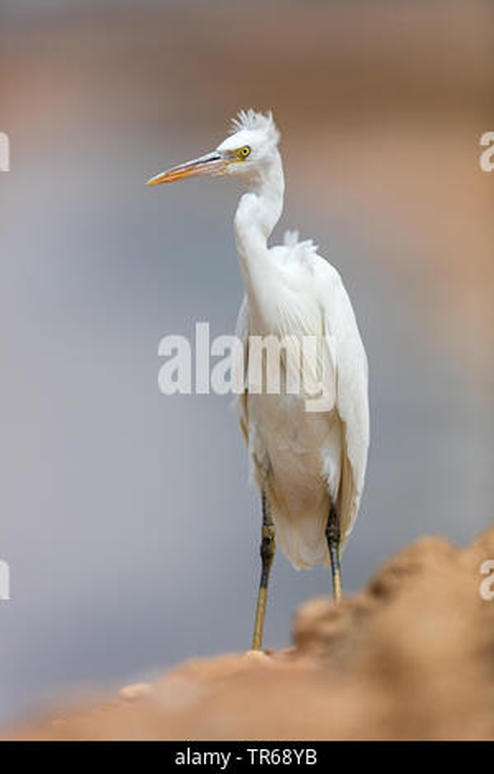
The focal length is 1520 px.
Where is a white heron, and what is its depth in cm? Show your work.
Location: (282, 422)
Edges: (252, 111), (336, 600)
Size in the image = sqrt((336 - 252)^2 + (600 - 111)^2) = 496 px
True size ≈ 51.0 cm
Distance from the camera = focal length * true size / size in the image = 1520 * 51.0 / 496 = 156.3 cm
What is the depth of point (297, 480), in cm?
160.4
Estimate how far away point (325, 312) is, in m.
1.55
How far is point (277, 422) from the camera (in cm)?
156.1
